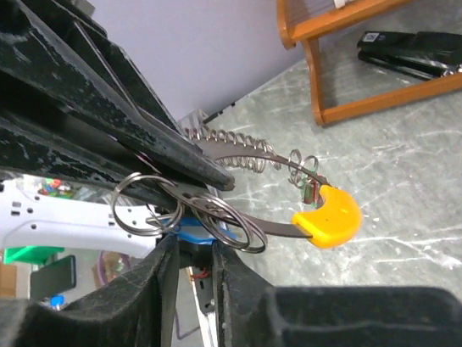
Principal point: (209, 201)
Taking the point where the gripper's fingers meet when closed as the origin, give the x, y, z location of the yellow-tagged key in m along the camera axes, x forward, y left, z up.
(-0.028, -0.049, 0.008)

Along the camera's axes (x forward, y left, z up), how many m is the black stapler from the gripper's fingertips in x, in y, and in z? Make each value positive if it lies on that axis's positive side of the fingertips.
(0.277, -0.284, 0.205)

